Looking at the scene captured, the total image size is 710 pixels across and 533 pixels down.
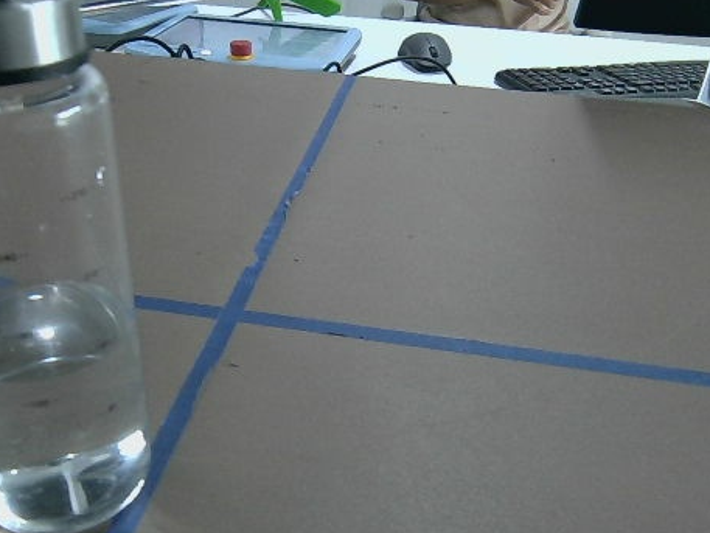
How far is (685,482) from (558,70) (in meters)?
0.858

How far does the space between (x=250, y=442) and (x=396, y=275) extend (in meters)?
0.146

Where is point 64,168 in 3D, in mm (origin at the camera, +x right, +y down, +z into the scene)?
(-75, -25, 183)

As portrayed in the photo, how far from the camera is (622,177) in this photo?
0.524 metres

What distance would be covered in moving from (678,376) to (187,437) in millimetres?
221

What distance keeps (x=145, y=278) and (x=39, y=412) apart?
0.545 ft

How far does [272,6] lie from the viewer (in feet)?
3.619

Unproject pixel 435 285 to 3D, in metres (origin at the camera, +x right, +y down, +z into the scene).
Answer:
(0.043, 0.010, 0.385)

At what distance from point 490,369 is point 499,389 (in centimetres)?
1.4

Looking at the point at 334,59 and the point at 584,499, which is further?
the point at 334,59

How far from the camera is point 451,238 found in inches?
16.94

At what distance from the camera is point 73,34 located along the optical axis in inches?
6.99

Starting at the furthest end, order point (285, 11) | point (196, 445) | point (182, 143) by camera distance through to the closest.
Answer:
point (285, 11), point (182, 143), point (196, 445)

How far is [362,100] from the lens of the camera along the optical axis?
0.633 meters

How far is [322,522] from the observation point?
247 mm

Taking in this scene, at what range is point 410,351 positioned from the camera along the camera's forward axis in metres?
0.334

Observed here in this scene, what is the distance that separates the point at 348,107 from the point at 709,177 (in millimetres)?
282

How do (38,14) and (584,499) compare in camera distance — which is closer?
(38,14)

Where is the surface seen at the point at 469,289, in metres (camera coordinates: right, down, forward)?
(0.061, 0.013, 0.384)

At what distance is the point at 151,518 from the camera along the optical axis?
243mm

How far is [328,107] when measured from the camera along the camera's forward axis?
24.10 inches

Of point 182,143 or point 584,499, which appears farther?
point 182,143

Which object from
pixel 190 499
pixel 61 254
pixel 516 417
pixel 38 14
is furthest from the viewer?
pixel 516 417
